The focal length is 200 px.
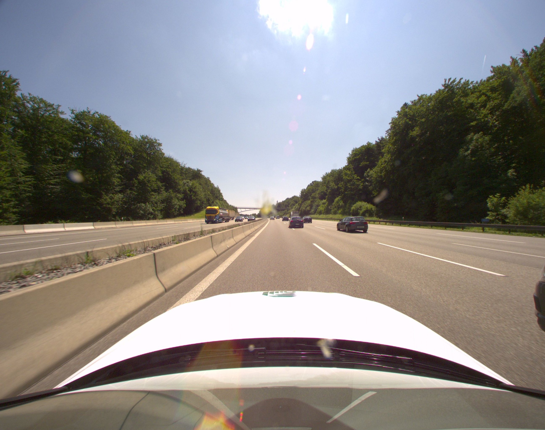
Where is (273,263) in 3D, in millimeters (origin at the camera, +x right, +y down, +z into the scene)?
(-90, 1574, 6494)

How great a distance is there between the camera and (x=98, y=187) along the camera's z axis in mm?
50753

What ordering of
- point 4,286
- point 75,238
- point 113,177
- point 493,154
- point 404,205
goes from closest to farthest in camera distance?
point 4,286 < point 75,238 < point 493,154 < point 404,205 < point 113,177

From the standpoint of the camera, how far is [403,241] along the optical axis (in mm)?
11596

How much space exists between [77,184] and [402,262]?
212 ft

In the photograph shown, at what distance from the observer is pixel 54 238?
6022 mm

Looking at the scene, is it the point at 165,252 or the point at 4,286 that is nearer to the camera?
the point at 4,286

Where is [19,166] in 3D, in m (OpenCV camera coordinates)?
(-50.62, -9.29, 40.24)

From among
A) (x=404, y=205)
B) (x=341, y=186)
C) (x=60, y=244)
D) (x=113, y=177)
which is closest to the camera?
(x=60, y=244)

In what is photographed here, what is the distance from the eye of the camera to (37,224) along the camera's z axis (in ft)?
18.4

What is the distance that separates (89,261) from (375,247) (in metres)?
10.0

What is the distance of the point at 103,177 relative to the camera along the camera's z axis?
51.9 meters

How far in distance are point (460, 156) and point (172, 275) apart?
136ft

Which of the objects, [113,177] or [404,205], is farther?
[113,177]

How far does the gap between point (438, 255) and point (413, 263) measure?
200 centimetres

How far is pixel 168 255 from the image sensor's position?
15.2 feet

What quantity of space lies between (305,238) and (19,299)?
12265 millimetres

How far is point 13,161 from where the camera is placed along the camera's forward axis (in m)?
40.1

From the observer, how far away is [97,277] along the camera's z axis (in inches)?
109

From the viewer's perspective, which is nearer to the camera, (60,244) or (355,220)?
(60,244)

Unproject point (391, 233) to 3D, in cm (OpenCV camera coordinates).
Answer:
(970, 162, 1716)

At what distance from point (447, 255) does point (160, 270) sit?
30.3ft

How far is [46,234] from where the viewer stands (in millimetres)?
5802
